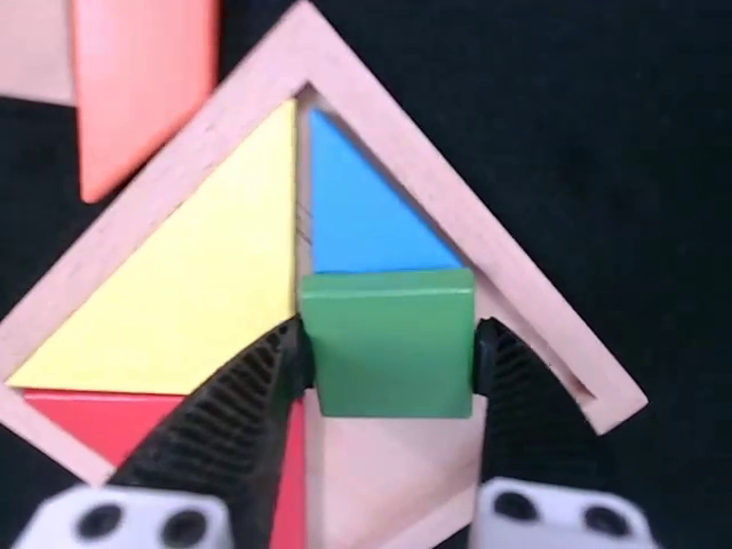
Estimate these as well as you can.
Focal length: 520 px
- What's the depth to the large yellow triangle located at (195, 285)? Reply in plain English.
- 4.7 inches from the camera.
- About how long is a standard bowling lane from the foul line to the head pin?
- A standard bowling lane is 60 feet, or about 18.3 metres, from the foul line to the head pin.
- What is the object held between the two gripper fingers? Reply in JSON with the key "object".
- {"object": "green square block"}
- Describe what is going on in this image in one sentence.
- A gripper holds a green square block over a wooden tray that has colourful puzzle pieces in it, on a black surface.
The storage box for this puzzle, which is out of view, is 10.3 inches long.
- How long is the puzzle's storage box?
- 10.3 inches
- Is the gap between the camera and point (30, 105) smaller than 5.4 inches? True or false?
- true
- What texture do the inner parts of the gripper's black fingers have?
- Ridged, with parallel ribs
